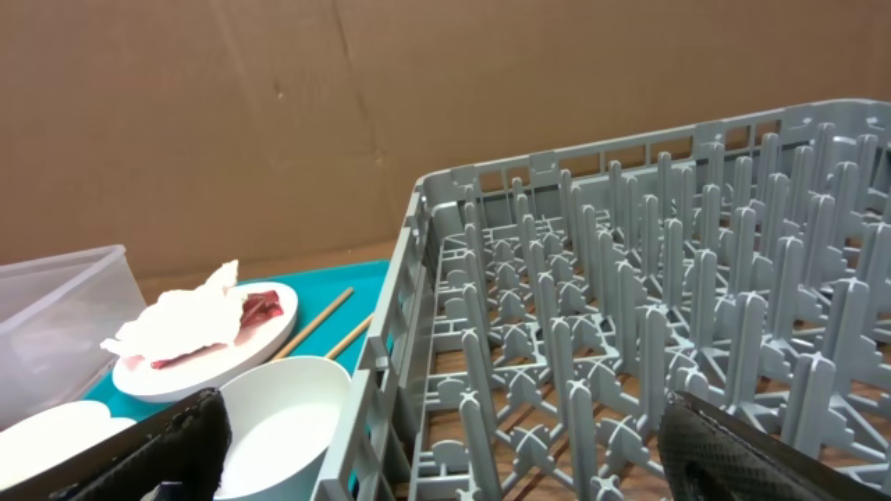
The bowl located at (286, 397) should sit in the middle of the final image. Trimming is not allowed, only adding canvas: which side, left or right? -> left
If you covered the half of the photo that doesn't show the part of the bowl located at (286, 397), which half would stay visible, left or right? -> left
